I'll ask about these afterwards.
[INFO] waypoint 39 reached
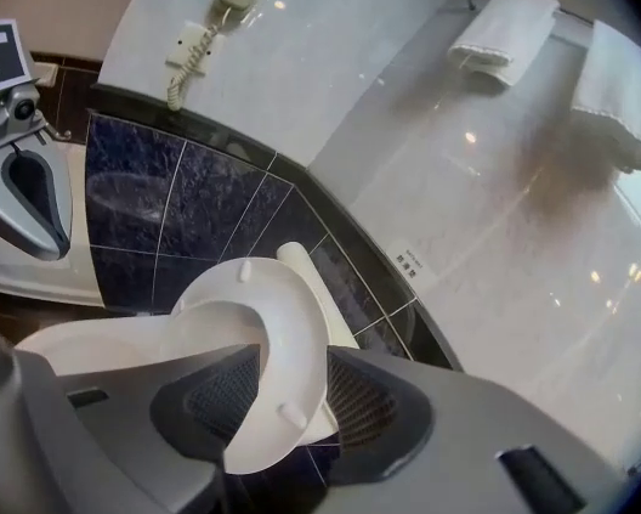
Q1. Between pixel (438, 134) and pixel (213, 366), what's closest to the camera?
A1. pixel (213, 366)

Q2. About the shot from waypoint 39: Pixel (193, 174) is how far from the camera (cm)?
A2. 37.5

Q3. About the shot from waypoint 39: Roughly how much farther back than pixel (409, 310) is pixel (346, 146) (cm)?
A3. 13.0

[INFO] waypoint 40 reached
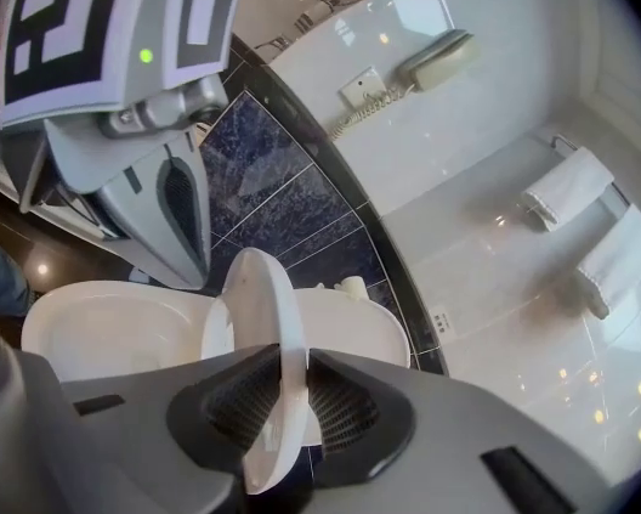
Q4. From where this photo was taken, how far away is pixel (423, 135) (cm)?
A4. 42.5

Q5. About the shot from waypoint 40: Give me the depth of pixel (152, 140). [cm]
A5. 6.0

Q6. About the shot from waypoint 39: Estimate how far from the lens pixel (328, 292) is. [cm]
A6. 40.7

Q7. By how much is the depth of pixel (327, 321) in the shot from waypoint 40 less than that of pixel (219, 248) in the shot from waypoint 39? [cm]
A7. 20.7

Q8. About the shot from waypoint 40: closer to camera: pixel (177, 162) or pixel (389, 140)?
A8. pixel (177, 162)

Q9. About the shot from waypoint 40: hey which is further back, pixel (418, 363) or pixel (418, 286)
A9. pixel (418, 286)

